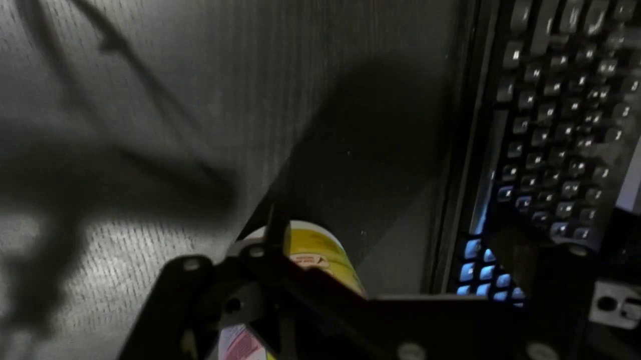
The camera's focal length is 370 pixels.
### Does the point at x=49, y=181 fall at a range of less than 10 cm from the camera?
No

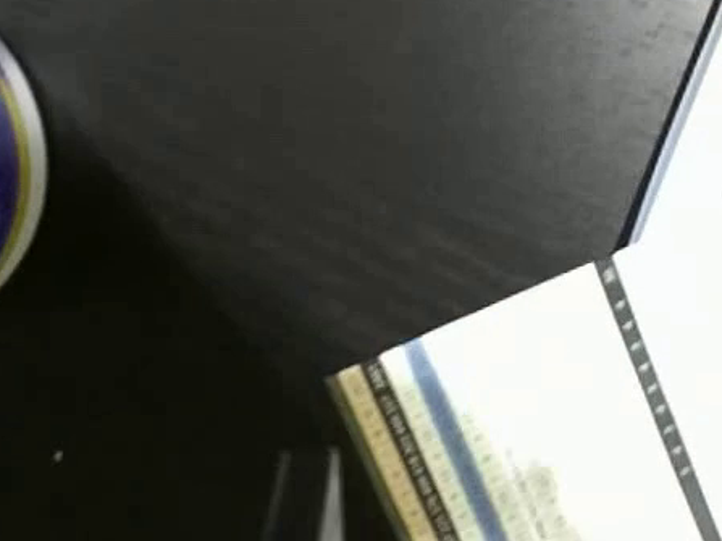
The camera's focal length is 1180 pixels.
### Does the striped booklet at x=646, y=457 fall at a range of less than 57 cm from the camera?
Yes

